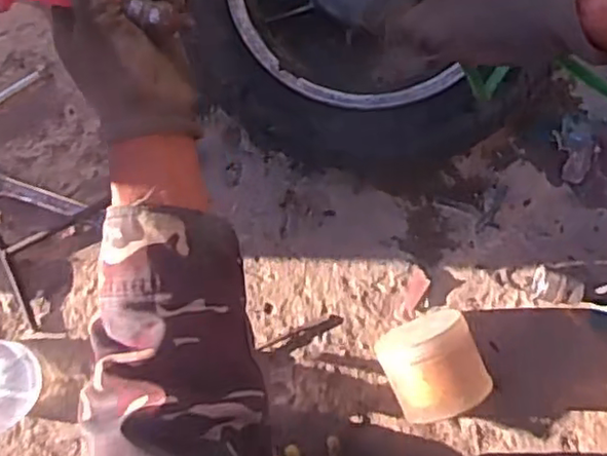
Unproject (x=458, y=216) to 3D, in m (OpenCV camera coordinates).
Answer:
(0.147, -0.015, 0.627)

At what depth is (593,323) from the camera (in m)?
0.62

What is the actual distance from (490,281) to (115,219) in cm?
37.2

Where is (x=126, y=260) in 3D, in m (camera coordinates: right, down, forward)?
(-0.110, 0.018, 0.402)

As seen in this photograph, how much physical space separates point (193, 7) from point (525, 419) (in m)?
0.49

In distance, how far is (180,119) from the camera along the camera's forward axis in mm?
426

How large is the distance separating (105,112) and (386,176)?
1.010 ft

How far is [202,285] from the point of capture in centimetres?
41.5

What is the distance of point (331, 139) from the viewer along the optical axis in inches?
22.84

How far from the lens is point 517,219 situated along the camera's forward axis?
0.62 meters

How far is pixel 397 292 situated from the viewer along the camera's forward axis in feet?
2.10

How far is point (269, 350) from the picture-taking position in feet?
2.15

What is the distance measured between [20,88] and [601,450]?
0.66 metres

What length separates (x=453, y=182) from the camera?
62.4cm

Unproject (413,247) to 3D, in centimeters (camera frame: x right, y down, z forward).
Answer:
(10.4, 1.4, 63.5)

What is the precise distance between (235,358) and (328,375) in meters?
0.25

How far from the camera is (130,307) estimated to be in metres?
0.40
